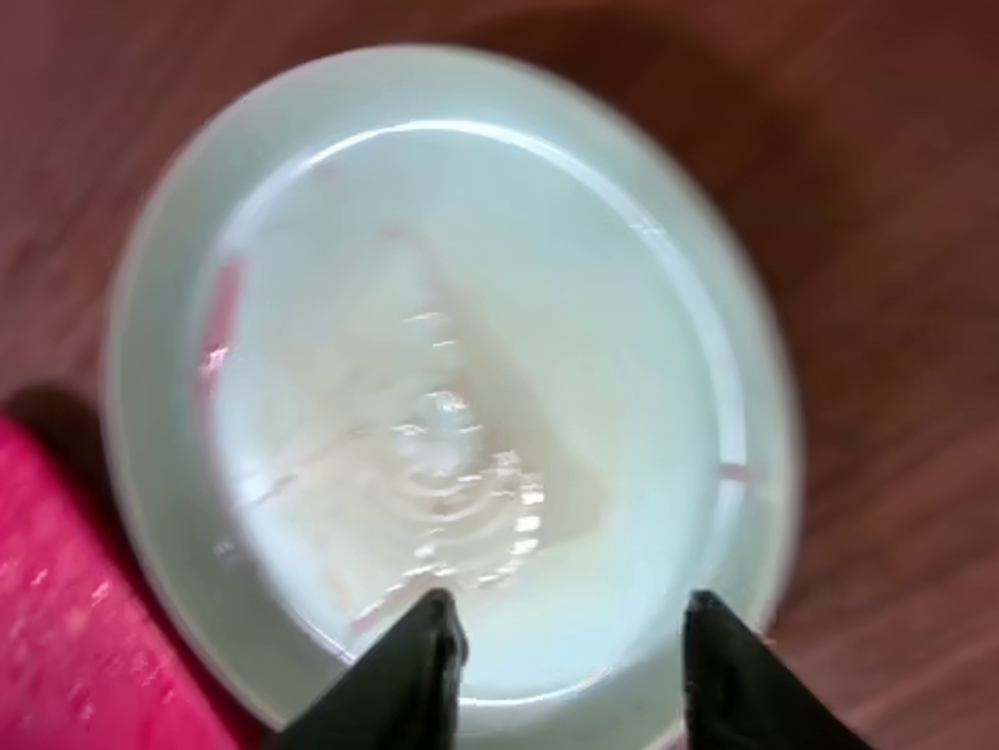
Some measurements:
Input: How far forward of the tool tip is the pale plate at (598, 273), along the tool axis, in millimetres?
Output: 90 mm
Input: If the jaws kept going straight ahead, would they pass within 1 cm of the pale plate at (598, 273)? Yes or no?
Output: no
